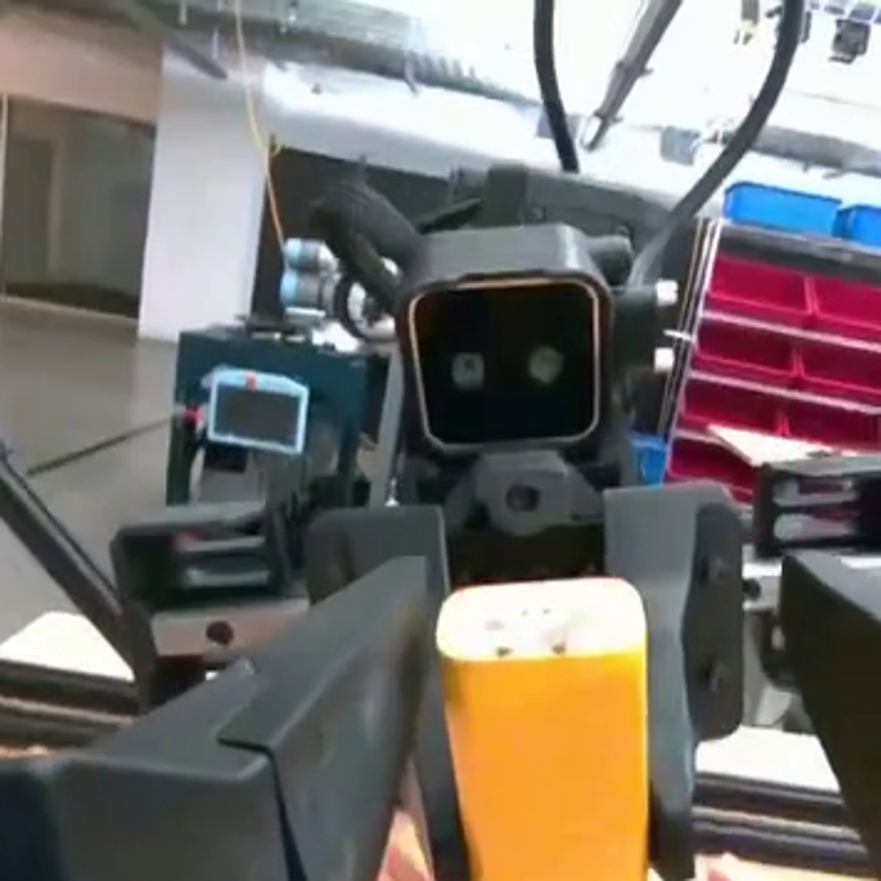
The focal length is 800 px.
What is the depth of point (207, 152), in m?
5.04
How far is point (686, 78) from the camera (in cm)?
480.6
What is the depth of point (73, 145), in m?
4.97
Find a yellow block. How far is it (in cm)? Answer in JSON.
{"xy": [537, 641], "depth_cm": 8.9}
